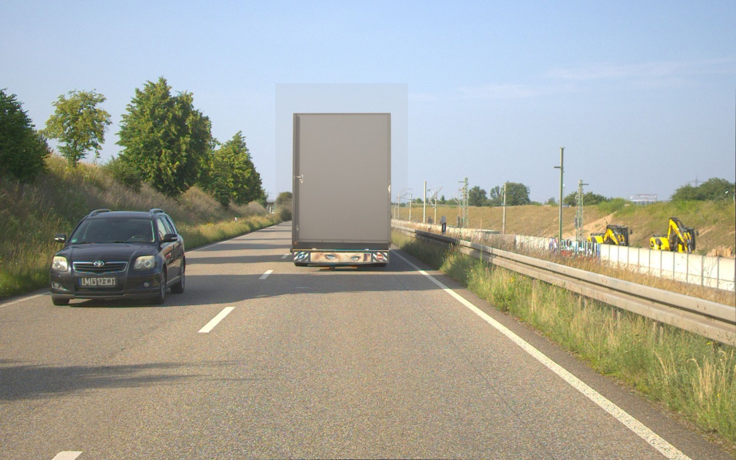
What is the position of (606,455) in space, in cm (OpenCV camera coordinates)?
(150, 142, 818)

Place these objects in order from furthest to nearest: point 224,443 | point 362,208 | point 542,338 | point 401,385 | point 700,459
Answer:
point 362,208 → point 542,338 → point 401,385 → point 224,443 → point 700,459

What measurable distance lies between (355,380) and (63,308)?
9449 millimetres

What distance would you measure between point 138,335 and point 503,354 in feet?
14.8

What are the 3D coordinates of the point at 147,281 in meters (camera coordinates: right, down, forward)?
(-3.50, 0.89, 21.06)

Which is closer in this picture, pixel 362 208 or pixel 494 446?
pixel 494 446

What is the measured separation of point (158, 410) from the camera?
999 centimetres

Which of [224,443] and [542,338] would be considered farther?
[542,338]

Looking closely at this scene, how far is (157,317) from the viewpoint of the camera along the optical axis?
60.1 ft

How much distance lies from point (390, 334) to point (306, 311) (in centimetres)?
352

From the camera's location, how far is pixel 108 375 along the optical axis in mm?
12077

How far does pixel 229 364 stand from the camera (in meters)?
12.8

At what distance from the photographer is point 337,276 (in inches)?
1131

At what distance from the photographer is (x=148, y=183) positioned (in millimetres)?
75650

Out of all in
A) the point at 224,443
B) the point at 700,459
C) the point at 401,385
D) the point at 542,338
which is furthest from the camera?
the point at 542,338

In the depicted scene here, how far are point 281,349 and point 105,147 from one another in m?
49.7

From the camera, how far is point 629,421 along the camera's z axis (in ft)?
31.6

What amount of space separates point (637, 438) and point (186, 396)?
380cm

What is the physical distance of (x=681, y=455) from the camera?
826 centimetres

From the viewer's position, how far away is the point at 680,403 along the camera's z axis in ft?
32.8

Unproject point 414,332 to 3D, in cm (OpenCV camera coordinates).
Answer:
(61, 132, 1632)

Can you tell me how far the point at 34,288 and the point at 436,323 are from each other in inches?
360

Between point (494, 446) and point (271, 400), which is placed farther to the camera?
point (271, 400)
